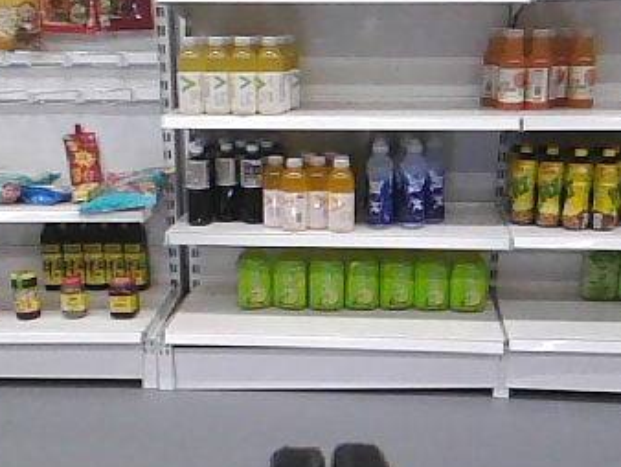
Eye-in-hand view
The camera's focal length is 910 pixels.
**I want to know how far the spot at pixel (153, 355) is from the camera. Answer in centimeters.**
233.9 cm.

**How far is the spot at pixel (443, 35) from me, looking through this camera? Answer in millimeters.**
2433 mm.

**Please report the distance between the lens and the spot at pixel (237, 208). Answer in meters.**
2.397 m.

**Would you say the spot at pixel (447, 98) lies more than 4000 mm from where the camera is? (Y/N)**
N.

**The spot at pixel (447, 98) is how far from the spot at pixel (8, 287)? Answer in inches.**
53.4 in.

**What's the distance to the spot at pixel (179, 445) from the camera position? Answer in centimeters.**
206.8 cm.

